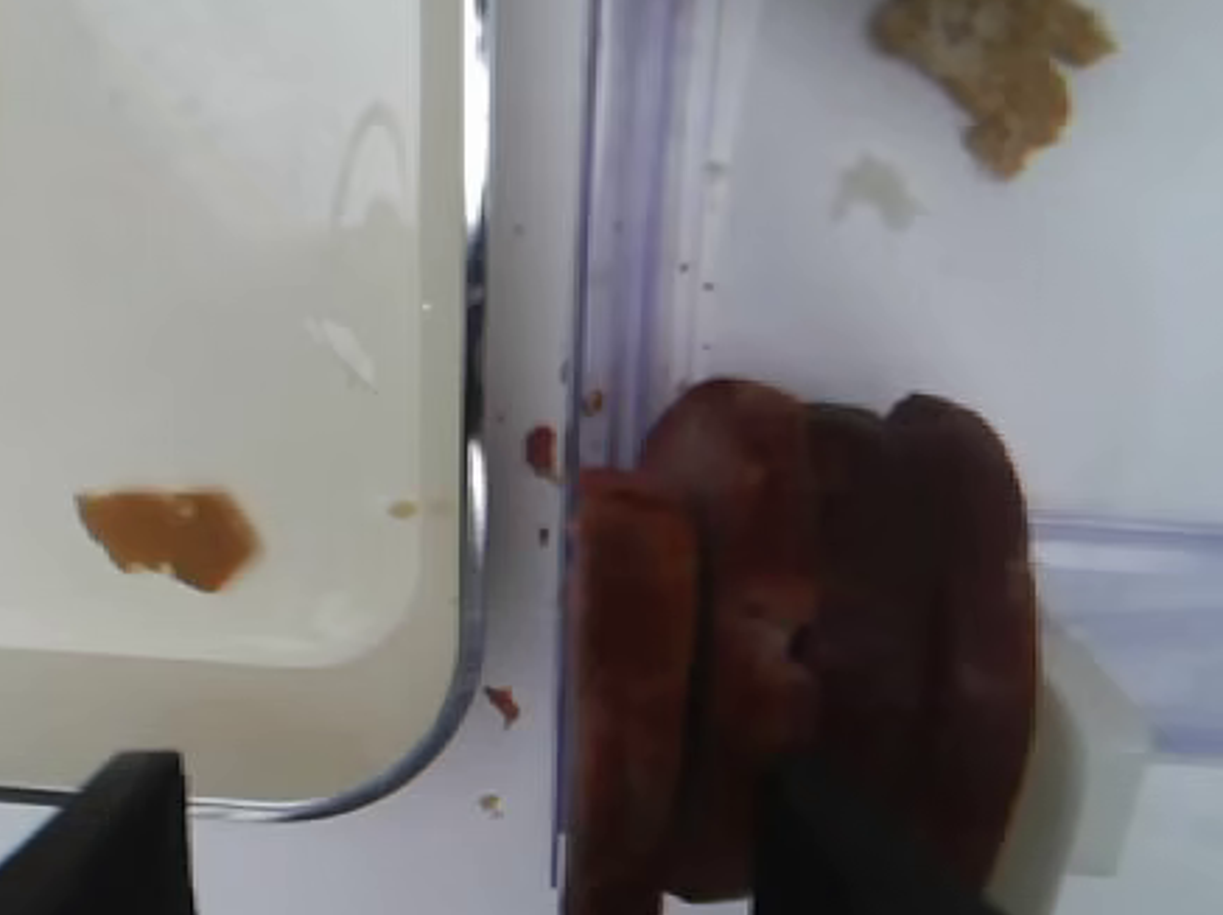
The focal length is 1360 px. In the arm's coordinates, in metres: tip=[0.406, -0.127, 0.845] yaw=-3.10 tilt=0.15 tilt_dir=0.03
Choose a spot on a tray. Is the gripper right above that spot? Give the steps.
Tray: at (135, 670)
Spot straight below the gripper: (556, 513)
Gap right in the image: about -0.062 m
Gap up in the image: about -0.027 m
Image right, in the arm's axes = (cos(yaw), sin(yaw)) = (cos(-3.10), sin(-3.10)) = (-0.999, -0.042)
Image up, in the arm's axes = (-sin(yaw), cos(yaw)) = (0.042, -0.999)
Move = gap right * image right + gap up * image up = -0.062 * (-0.999, -0.042) + (-0.027) * (0.042, -0.999) = (0.061, 0.030) m
Target = tip + move = (0.406, -0.127) + (0.061, 0.030) = (0.467, -0.097) m
Distance to move = sqrt(0.061^2 + 0.030^2) = 0.068 m
Lined up (within 0.02 m)? 0.068 >= 0.02, so no
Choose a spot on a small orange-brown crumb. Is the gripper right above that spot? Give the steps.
Small orange-brown crumb: at (166, 533)
Spot straight below the gripper: (556, 513)
Gap right in the image: about -0.056 m
Gap up in the image: about -0.006 m
Image right, in the arm's axes = (cos(yaw), sin(yaw)) = (cos(-3.10), sin(-3.10)) = (-0.999, -0.042)
Image up, in the arm's axes = (-sin(yaw), cos(yaw)) = (0.042, -0.999)
Move = gap right * image right + gap up * image up = -0.056 * (-0.999, -0.042) + (-0.006) * (0.042, -0.999) = (0.056, 0.008) m
Target = tip + move = (0.406, -0.127) + (0.056, 0.008) = (0.462, -0.119) m
Distance to move = sqrt(0.056^2 + 0.008^2) = 0.057 m
Lined up (within 0.02 m)? 0.057 >= 0.02, so no
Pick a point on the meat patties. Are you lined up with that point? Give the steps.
Meat patties: at (796, 678)
Spot straight below the gripper: (556, 513)
Gap right in the image: about 0.028 m
Gap up in the image: about 0.008 m (measured parallel to the ground, though from here the point appears below the landing spot)
Image right, in the arm's axes = (cos(yaw), sin(yaw)) = (cos(-3.10), sin(-3.10)) = (-0.999, -0.042)
Image up, in the arm's axes = (-sin(yaw), cos(yaw)) = (0.042, -0.999)
Move = gap right * image right + gap up * image up = 0.028 * (-0.999, -0.042) + 0.008 * (0.042, -0.999) = (-0.028, -0.009) m
Target = tip + move = (0.406, -0.127) + (-0.028, -0.009) = (0.378, -0.136) m
Distance to move = sqrt((-0.028)^2 + (-0.009)^2) = 0.029 m
Lined up (within 0.02 m)? 0.029 >= 0.02, so no
